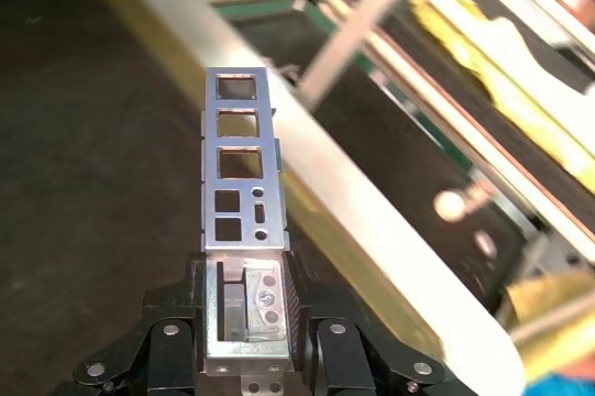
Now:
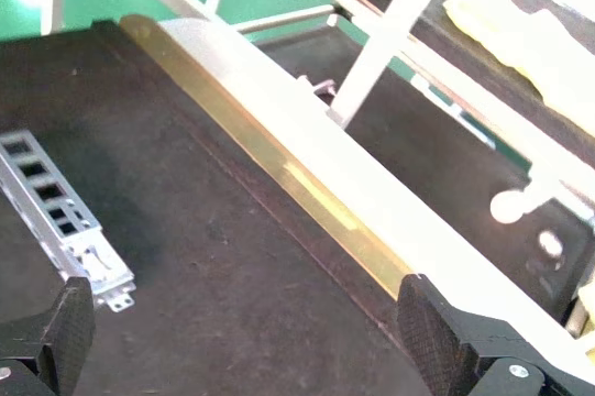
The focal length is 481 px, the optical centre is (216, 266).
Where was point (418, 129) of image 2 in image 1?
[374, 122]
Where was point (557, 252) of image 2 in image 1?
[490, 251]
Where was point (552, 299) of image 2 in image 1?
[484, 295]
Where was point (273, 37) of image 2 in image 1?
[245, 15]
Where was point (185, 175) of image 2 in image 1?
[150, 143]
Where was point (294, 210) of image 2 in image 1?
hidden
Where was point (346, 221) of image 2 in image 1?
[310, 205]
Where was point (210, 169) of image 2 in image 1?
[177, 140]
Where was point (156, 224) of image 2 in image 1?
[118, 192]
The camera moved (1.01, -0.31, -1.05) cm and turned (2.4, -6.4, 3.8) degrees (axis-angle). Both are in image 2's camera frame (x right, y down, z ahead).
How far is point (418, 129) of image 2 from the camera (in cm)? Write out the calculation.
In image 1: (374, 122)
Lens distortion: small
Without the rotation = (374, 122) rotated by (-2.4, 6.4, -3.8) degrees = (424, 126)
Shift in x = 424 - 418 = 6 px, too small to triangulate
Estimated depth ≈ 141.3 cm
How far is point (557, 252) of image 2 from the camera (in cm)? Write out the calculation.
In image 1: (490, 251)
Lens distortion: small
Without the rotation = (490, 251) rotated by (-2.4, 6.4, -3.8) degrees = (565, 249)
Shift in x = 565 - 557 = 8 px, too small to triangulate
Estimated depth ≈ 131.5 cm
